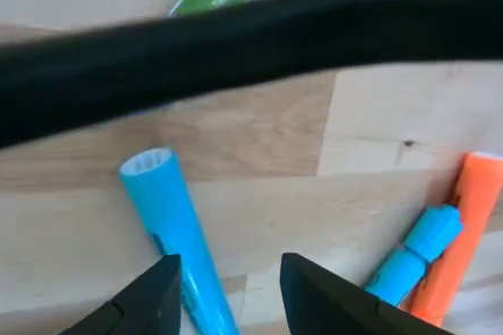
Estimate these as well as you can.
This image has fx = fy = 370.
(1) Is the fingertip distance to the orange marker at pixel 456,234 shorter than 29 cm?
Solution: Yes.
